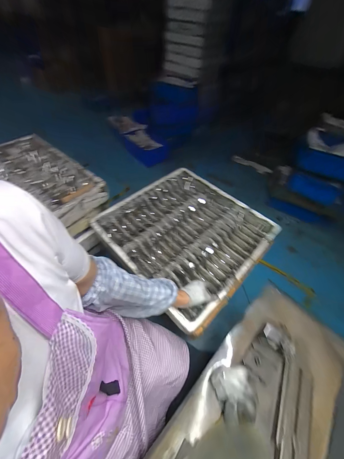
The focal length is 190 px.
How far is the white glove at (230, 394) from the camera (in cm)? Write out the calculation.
Endpoints: (223, 365), (241, 422)
True span ≈ 11.6 cm
Span in pixels = √((241 − 223)² + (422 − 365)²) = 60 px
Distance from the camera = focal length × true span ÷ span in pixels = 190 × 11.6 ÷ 60 = 36.7 cm
